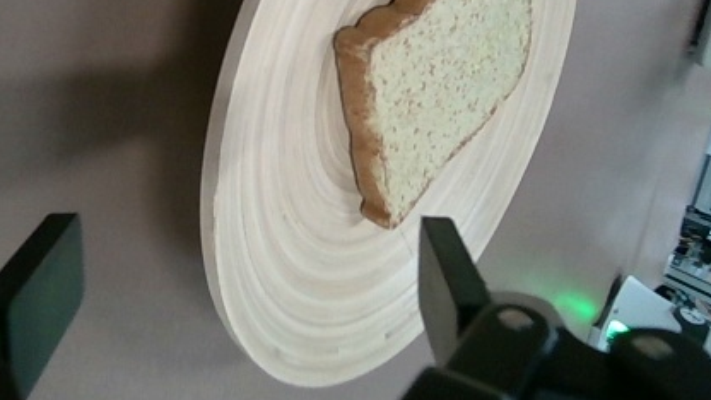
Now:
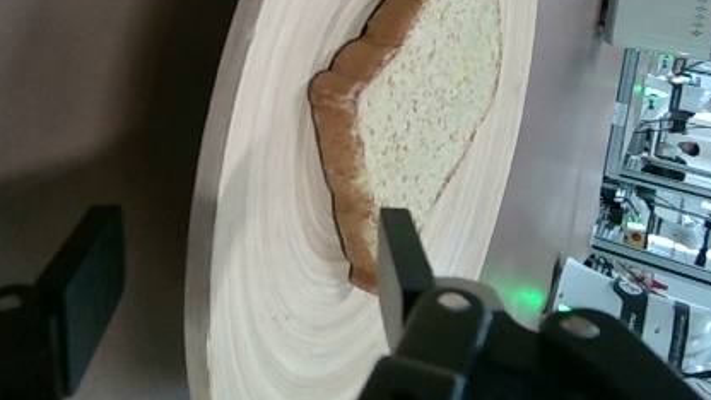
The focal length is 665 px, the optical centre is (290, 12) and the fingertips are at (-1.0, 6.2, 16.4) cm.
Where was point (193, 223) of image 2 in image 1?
[214, 109]
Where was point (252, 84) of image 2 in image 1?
[273, 18]
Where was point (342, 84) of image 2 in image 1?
[361, 37]
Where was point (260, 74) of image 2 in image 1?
[284, 13]
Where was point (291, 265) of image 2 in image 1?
[305, 181]
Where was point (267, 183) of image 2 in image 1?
[287, 106]
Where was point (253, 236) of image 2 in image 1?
[270, 144]
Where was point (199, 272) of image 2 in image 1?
[214, 144]
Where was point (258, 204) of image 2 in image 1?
[277, 119]
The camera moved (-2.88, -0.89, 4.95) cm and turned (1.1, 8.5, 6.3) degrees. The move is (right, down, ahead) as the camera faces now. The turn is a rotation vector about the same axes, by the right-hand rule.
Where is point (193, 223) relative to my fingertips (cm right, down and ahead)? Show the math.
Same point in image 1: (214, 109)
Lens distortion: small
Corrected for the turn = (214, 109) rotated by (-1.1, -8.5, -6.3) degrees = (124, 138)
Shift in y = 138 − 223 = -85 px
Pixels from centre = 138 − 12 = 126 px
Depth = (focal length × move down − pixels from centre × move ahead) ÷ shift = (665 × (-0.89) − 126 × 4.95) ÷ (-85) = (-591.85 − 623.7) ÷ (-85) = -1215.55 ÷ (-85) = 14.3 cm
Right of the camera = (x − centre x) × depth ÷ focal length = (193 − 290) × 14.3 ÷ 665 = -2.1 cm
Down from the camera = (y − centre y) × depth ÷ focal length = (223 − 12) × 14.3 ÷ 665 = 4.5 cm
Offset = (right, down, depth) − fingertips = (-2.1, 4.5, 14.3) − (-1.0, 6.2, 16.4) = (-1.1, -1.7, -2.1) cm
Would closing now pinch that exact spot? no
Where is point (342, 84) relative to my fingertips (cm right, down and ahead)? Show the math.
Same point in image 1: (361, 37)
Lens distortion: small
Corrected for the turn = (361, 37) rotated by (-1.1, -8.5, -6.3) degrees = (265, 47)
Shift in x = 265 − 342 = -77 px
Pixels from centre = 265 − 290 = -25 px
Depth = (focal length × move right − pixels from centre × move ahead) ÷ shift = (665 × (-2.88) − (-25) × 4.95) ÷ (-77) = (-1915.2 − (-123.75)) ÷ (-77) = -1791.45 ÷ (-77) = 23.3 cm
Right of the camera = (x − centre x) × depth ÷ focal length = (342 − 290) × 23.3 ÷ 665 = 1.8 cm
Down from the camera = (y − centre y) × depth ÷ focal length = (84 − 12) × 23.3 ÷ 665 = 2.5 cm
Offset = (right, down, depth) − fingertips = (1.8, 2.5, 23.3) − (-1.0, 6.2, 16.4) = (2.8, -3.7, 6.9) cm
Would closing now pinch that exact spot? no
